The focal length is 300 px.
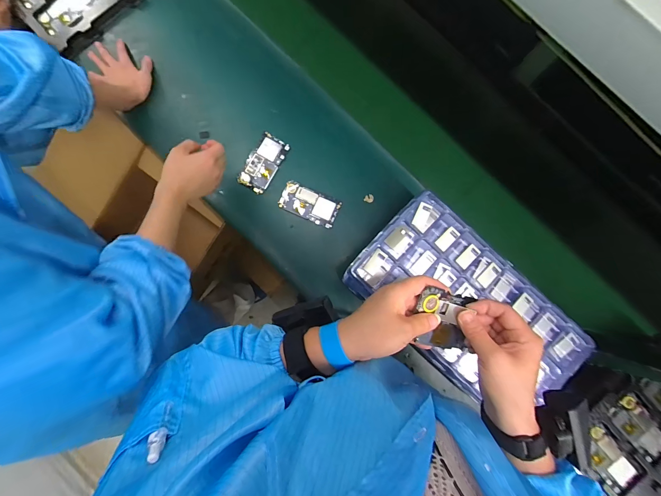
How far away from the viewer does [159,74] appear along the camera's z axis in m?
0.686

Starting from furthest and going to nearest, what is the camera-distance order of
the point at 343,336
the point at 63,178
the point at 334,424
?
the point at 63,178
the point at 343,336
the point at 334,424

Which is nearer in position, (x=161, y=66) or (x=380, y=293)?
(x=380, y=293)

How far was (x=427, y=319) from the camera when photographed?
325 millimetres

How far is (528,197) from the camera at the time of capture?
93.1cm

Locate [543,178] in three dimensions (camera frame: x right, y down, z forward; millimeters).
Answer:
(579, -189, 823)

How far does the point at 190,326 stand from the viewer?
1.979 feet

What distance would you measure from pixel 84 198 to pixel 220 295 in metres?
0.481

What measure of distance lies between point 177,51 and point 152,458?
0.795 metres

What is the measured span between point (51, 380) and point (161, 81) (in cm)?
69.2

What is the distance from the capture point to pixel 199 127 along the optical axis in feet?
2.292

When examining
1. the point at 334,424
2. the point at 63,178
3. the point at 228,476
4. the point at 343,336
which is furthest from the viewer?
the point at 63,178

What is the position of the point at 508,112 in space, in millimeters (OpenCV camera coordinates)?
(458, -347, 779)

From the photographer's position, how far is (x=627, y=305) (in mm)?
669

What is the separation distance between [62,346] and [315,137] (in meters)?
0.563

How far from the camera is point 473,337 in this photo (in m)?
0.319

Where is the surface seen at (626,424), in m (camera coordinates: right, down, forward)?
(0.555, 0.332, 0.569)

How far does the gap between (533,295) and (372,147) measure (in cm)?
41.7

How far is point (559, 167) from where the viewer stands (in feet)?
2.482

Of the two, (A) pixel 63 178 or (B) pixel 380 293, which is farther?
(A) pixel 63 178

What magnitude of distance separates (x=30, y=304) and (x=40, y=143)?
1.051 metres

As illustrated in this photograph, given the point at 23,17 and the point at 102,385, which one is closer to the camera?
the point at 102,385

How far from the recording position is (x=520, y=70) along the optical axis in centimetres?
65.7
